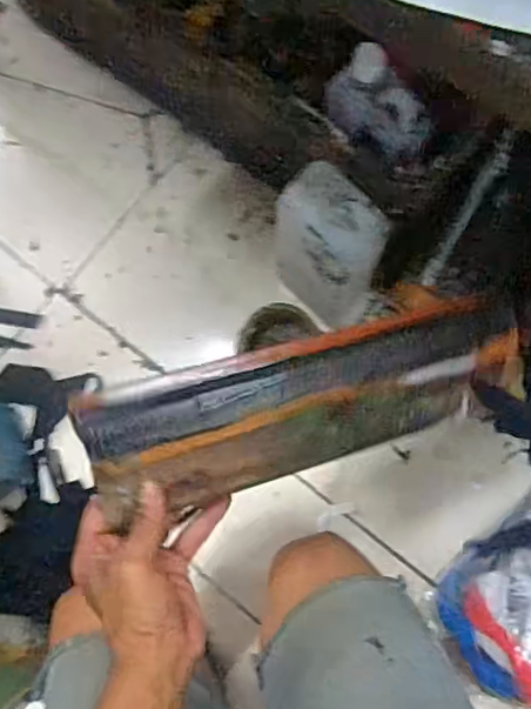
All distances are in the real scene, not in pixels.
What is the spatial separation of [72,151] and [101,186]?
0.201 ft

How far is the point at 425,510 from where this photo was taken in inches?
29.74

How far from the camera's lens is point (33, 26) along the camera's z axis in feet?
2.891

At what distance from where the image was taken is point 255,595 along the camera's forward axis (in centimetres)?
73.6

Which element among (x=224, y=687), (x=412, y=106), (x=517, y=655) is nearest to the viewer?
(x=517, y=655)

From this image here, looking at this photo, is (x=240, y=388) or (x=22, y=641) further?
(x=22, y=641)

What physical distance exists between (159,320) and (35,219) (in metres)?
0.192

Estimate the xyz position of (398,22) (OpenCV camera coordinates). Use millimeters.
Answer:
(111, -272, 582)

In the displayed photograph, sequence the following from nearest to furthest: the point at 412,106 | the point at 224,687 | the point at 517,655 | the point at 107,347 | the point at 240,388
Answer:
1. the point at 240,388
2. the point at 517,655
3. the point at 412,106
4. the point at 224,687
5. the point at 107,347

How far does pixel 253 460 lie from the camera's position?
462 millimetres

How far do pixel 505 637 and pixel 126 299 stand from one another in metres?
0.540

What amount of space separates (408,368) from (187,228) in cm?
41.1

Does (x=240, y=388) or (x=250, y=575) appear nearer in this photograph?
(x=240, y=388)

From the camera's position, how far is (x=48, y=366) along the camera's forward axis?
781 mm

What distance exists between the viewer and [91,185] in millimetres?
839

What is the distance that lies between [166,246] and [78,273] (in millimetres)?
107

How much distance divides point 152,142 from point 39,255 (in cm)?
19.2

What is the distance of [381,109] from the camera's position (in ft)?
2.045

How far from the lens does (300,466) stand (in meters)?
0.481

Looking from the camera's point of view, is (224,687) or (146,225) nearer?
(224,687)

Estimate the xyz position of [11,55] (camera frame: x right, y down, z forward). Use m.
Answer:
(-0.312, -0.363, 0.877)

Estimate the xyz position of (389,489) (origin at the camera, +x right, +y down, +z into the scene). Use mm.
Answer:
(140, 154, 751)

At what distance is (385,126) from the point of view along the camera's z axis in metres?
0.630
